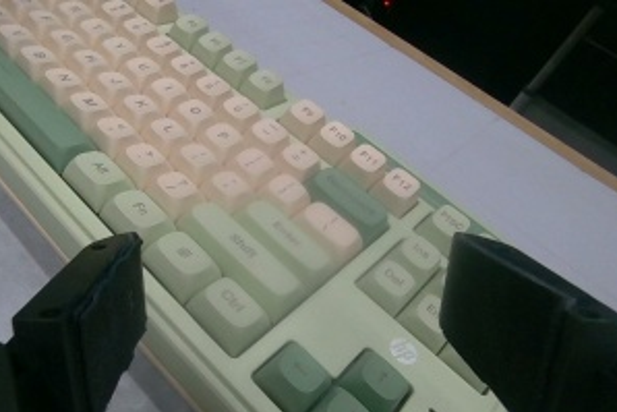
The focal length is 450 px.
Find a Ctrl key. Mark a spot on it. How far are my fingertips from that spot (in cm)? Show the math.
Where the fingertips would meet: at (293, 283), depth: about 11.2 cm
Ctrl key: at (224, 307), depth: about 13.9 cm
Ahead = object depth - fingertip depth = 13.9 - 11.2 = 2.7 cm
Right of the fingertips: about -1.9 cm
Down from the fingertips: about 1.0 cm
Total distance = sqrt(ahead^2 + right^2 + down^2) = sqrt(2.7^2 + (-1.9)^2 + 1.0^2) = 3.4 cm
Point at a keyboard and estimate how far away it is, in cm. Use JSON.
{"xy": [141, 131], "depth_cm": 18.8}
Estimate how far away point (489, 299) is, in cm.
8.6
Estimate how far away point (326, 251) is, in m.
0.171
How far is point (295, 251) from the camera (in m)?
0.161
